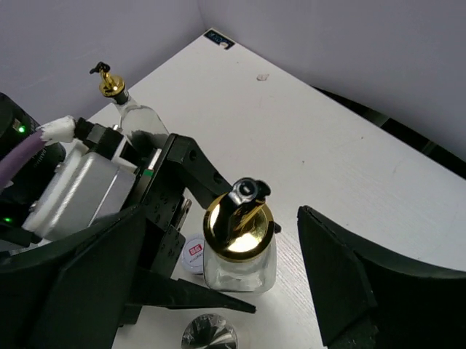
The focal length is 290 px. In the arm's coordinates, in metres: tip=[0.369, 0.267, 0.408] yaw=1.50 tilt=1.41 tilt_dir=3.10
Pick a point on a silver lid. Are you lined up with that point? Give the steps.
Silver lid: at (209, 331)
Spot straight below the gripper: (268, 302)
Error right in the picture ~ -0.064 m
Error up in the picture ~ -0.049 m
Picture right, in the arm's axes = (cos(yaw), sin(yaw)) = (cos(1.50), sin(1.50)) = (0.071, 0.997)
Picture up, in the arm's axes = (-sin(yaw), cos(yaw)) = (-0.997, 0.071)
Move = error right * picture right + error up * picture up = -0.064 * (0.071, 0.997) + (-0.049) * (-0.997, 0.071) = (0.044, -0.067) m
Target = tip + move = (0.369, 0.267) + (0.044, -0.067) = (0.413, 0.200) m
Length of the move = sqrt(0.044**2 + (-0.067)**2) = 0.080 m
Lined up (within 0.02 m)? 0.080 >= 0.02, so no
